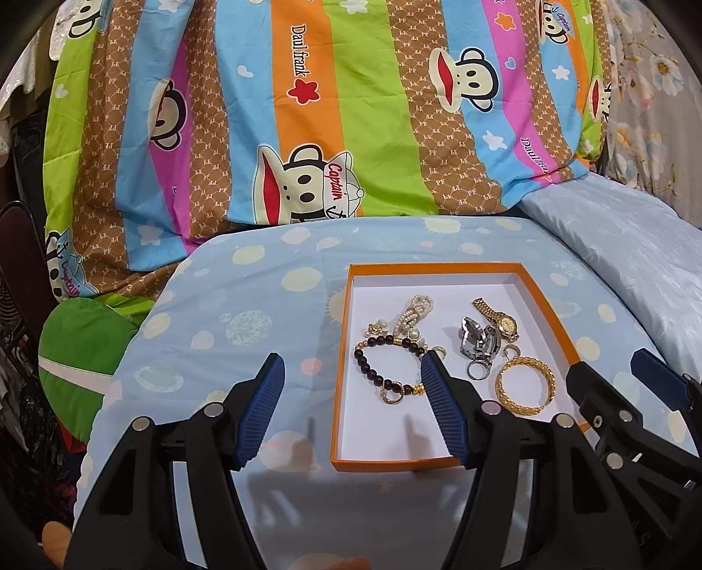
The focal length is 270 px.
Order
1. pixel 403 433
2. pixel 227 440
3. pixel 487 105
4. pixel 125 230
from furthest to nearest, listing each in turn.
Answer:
pixel 487 105 → pixel 125 230 → pixel 403 433 → pixel 227 440

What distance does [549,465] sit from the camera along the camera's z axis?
0.049m

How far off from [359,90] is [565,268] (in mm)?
518

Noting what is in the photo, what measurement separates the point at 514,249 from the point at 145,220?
70.3cm

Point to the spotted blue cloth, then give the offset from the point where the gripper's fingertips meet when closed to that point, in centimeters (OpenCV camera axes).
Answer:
(246, 307), offset (-12.0, -0.9, 16.4)

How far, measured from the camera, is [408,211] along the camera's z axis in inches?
19.46

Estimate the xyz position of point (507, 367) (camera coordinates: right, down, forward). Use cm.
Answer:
(13.9, 7.3, 20.3)

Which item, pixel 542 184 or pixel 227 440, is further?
pixel 542 184

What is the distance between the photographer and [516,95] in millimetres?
488

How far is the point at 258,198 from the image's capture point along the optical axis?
49.0cm

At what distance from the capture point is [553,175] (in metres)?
0.499

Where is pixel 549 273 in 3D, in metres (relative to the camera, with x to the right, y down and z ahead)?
(0.280, -0.016, 0.306)

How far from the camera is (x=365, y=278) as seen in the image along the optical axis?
30.3 cm

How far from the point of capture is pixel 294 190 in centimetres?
47.0

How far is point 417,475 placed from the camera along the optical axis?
0.148 meters

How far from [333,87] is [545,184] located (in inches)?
20.59

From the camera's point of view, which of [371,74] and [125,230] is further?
[371,74]

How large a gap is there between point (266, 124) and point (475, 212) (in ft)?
1.433
